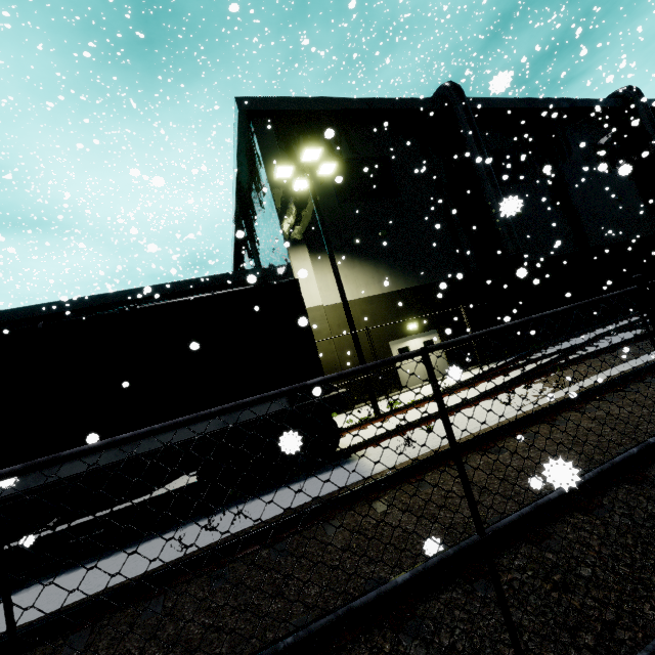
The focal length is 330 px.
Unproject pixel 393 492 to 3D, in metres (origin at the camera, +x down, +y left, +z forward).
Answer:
(2.43, -0.97, 4.81)

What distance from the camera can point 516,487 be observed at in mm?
4016

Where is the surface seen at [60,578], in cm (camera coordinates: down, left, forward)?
(385, 409, 502)

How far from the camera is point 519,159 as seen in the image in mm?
22109

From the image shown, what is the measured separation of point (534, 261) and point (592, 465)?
66.0ft

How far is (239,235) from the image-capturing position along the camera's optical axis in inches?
224

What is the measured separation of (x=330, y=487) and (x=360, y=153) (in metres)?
17.9

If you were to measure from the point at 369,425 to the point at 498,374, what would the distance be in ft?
17.9

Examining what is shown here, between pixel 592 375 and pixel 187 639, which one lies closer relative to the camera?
pixel 187 639

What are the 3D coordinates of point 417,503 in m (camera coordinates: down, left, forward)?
(2.32, -1.19, 4.34)

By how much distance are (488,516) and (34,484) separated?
22.0ft

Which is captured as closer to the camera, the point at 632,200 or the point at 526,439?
the point at 526,439

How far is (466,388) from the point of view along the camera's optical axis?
36.5ft

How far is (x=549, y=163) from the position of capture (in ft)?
74.8

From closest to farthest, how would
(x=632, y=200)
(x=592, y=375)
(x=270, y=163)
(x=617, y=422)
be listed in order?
(x=617, y=422) → (x=592, y=375) → (x=270, y=163) → (x=632, y=200)

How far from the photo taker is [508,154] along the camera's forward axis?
2198 centimetres

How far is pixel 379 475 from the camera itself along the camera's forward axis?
5.88 metres

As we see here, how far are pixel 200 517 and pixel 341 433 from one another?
14.4 feet

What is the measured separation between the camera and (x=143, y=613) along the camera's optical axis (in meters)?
3.56

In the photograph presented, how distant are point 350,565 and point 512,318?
19211mm

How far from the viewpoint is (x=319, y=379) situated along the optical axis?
1655mm

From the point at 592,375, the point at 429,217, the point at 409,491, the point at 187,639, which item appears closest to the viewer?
the point at 187,639

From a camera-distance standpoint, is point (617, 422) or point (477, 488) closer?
point (477, 488)
